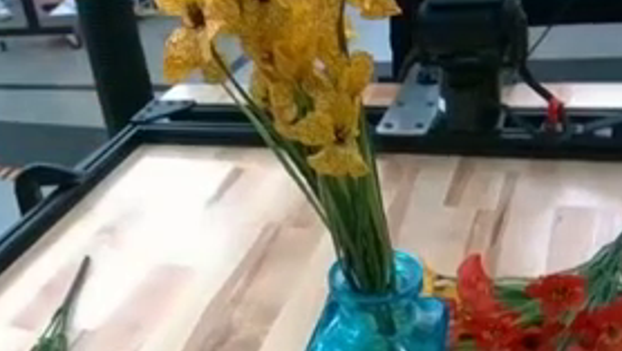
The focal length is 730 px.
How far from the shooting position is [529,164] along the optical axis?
0.724 meters

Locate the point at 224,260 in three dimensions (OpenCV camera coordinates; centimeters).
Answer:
(-7.5, 7.3, 62.1)

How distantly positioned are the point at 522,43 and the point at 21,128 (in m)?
3.073

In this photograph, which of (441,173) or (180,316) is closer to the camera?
(180,316)

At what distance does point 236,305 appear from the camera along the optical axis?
1.849ft

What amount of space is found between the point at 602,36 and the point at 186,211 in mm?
637

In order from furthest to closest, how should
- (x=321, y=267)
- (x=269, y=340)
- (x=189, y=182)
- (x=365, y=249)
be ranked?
(x=189, y=182) → (x=321, y=267) → (x=269, y=340) → (x=365, y=249)

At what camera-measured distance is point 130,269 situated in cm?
61.8

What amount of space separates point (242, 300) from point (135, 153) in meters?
0.333

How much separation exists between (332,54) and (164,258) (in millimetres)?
399

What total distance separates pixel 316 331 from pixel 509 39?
1.318 ft

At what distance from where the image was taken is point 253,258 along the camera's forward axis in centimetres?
62.1

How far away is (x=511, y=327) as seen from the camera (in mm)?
452

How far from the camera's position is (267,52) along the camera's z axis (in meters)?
0.277

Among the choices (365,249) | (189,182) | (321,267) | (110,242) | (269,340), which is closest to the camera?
(365,249)

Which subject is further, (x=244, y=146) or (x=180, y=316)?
(x=244, y=146)

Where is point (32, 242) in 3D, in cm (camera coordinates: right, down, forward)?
(-27.1, 6.4, 67.2)

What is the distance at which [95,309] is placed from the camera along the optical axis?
57.0cm

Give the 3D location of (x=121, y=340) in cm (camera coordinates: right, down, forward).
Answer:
(-14.4, 12.6, 53.2)

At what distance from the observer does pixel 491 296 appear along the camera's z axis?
0.450m

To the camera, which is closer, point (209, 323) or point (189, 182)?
point (209, 323)

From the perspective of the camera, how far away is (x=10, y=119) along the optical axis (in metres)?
3.452

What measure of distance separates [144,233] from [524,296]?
0.345 m
